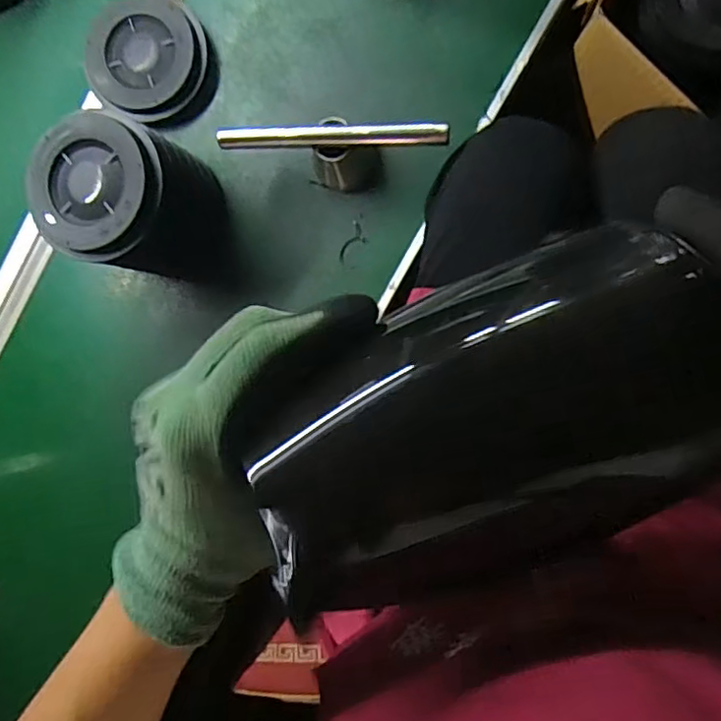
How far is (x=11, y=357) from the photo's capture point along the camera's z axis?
0.651m

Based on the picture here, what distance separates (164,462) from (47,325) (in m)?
0.488

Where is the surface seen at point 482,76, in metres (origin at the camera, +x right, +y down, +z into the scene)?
(0.117, -0.272, 0.572)

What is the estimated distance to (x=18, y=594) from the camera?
27.60 inches

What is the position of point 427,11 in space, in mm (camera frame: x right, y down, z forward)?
(64, -334, 574)

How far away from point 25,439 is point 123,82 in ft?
1.292

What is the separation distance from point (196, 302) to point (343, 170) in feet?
0.649

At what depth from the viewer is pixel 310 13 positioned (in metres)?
0.586

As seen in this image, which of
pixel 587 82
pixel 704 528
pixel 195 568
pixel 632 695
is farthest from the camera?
pixel 587 82

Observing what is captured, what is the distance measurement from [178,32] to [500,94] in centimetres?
31.0

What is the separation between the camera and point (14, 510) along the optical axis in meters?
0.688

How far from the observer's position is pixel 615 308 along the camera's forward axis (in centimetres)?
27.5

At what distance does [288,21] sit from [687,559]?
1.885 feet

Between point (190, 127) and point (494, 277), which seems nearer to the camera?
point (494, 277)

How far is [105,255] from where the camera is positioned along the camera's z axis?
503 millimetres

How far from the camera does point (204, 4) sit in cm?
60.1

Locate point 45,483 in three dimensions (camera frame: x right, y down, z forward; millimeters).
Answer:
(-356, 139, 692)

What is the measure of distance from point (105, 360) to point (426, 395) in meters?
0.455

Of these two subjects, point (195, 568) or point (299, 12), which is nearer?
point (195, 568)

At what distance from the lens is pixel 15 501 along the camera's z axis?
0.687 metres

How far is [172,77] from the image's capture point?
58.5 centimetres

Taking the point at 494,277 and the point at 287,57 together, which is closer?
the point at 494,277

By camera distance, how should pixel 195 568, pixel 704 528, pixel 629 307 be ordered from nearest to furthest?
pixel 195 568, pixel 629 307, pixel 704 528
